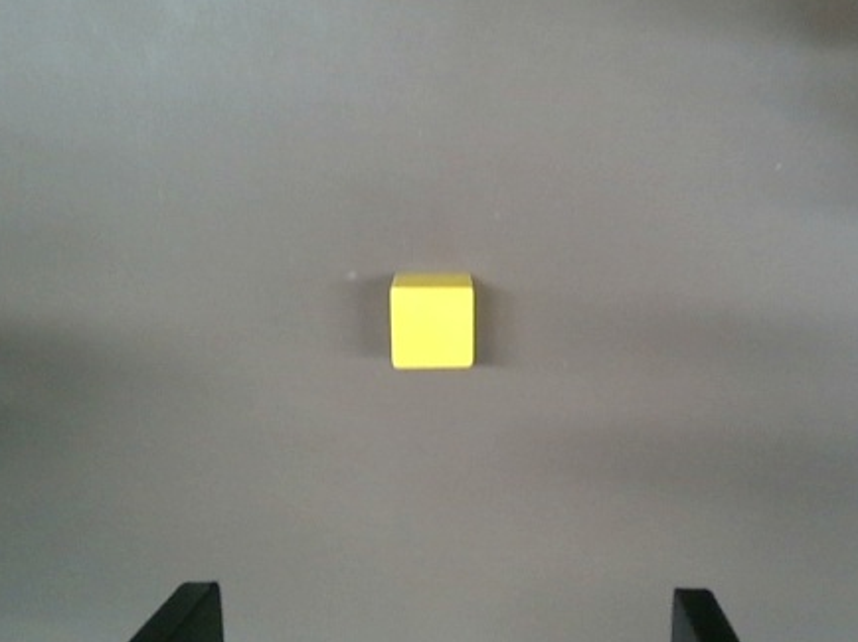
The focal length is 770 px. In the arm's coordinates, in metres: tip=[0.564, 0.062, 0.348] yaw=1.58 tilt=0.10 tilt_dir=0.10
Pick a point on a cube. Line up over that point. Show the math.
Cube: at (431, 324)
Where the gripper would land: (477, 304)
Error right in the picture ≈ -0.027 m
Error up in the picture ≈ -0.004 m
Picture right, in the arm's axes = (cos(yaw), sin(yaw)) = (cos(1.58), sin(1.58)) = (-0.009, 1.000)
Picture up, in the arm's axes = (-sin(yaw), cos(yaw)) = (-1.000, -0.009)
Move = error right · picture right + error up · picture up = -0.027 · (-0.009, 1.000) + (-0.004) · (-1.000, -0.009) = (0.004, -0.027) m
Target = tip + move = (0.564, 0.062) + (0.004, -0.027) = (0.568, 0.035) m
Length of the move = √(0.004² + (-0.027)²) = 0.027 m
Lined up to begin with (within 0.02 m)? 0.027 ≥ 0.02, so no
